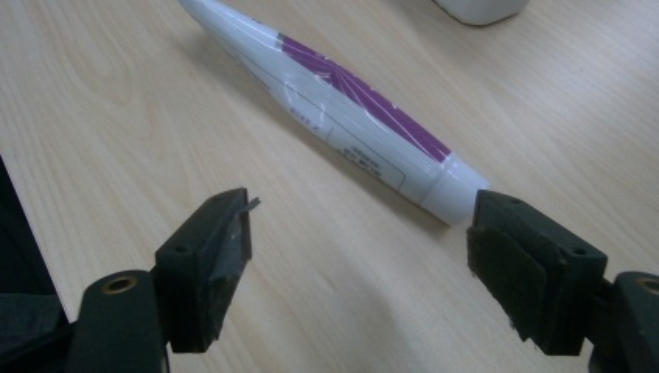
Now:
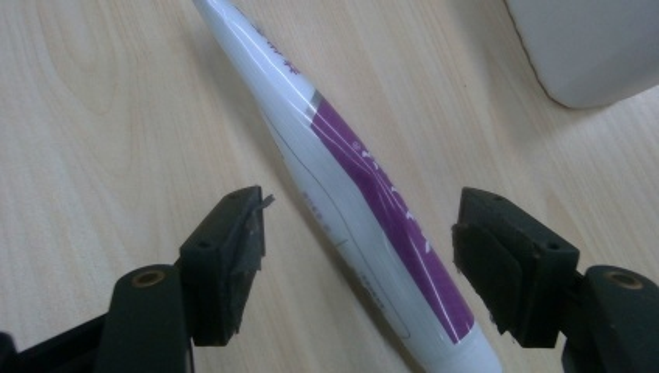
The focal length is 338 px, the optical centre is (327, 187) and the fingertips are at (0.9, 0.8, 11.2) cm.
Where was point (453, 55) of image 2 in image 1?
[379, 14]
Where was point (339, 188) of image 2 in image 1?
[313, 90]
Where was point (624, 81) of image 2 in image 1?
out of view
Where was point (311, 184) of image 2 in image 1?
[294, 97]
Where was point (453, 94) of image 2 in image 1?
[387, 37]
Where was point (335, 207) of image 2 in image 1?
[316, 107]
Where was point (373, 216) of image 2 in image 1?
[348, 99]
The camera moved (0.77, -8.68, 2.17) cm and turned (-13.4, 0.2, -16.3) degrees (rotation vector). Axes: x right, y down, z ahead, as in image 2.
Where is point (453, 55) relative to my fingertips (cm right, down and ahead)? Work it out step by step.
Same point in image 1: (379, 14)
Lens distortion: small
Without the rotation = (379, 14) rotated by (13.4, -0.2, 16.3) degrees = (452, -73)
Disparity in y = -73 - 55 = -128 px
Pixels from centre = -73 - 187 = -260 px
Depth = (focal length × move down - pixels from centre × move ahead) / disparity = (338 × (-8.68) - (-260) × 2.17) / (-128) = (-2933.84 - (-564.2)) / (-128) = -2369.64 / (-128) = 18.5 cm
Right of the camera = (x - centre x) × depth / focal length = (453 - 327) × 18.5 / 338 = 6.9 cm
Down from the camera = (y - centre y) × depth / focal length = (55 - 187) × 18.5 / 338 = -7.2 cm
Offset = (right, down, depth) - fingertips = (6.9, -7.2, 18.5) - (0.9, 0.8, 11.2) = (6.0, -8.0, 7.3) cm
Would closing now pinch that exact spot? no
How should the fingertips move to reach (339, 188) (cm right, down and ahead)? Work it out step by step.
Same point in image 1: (313, 90)
Lens distortion: small
Without the rotation = (313, 90) rotated by (13.4, -0.2, 16.3) degrees = (353, -3)
Disparity in y = -3 - 188 = -191 px
Pixels from centre = -3 - 187 = -190 px
Depth = (focal length × move down - pixels from centre × move ahead) / disparity = (338 × (-8.68) - (-190) × 2.17) / (-191) = (-2933.84 - (-412.3)) / (-191) = -2521.54 / (-191) = 13.2 cm
Right of the camera = (x - centre x) × depth / focal length = (339 - 327) × 13.2 / 338 = 0.5 cm
Down from the camera = (y - centre y) × depth / focal length = (188 - 187) × 13.2 / 338 = 0.0 cm
Offset = (right, down, depth) - fingertips = (0.5, 0.0, 13.2) - (0.9, 0.8, 11.2) = (-0.4, -0.8, 2.0) cm
Would closing now pinch that exact spot? no
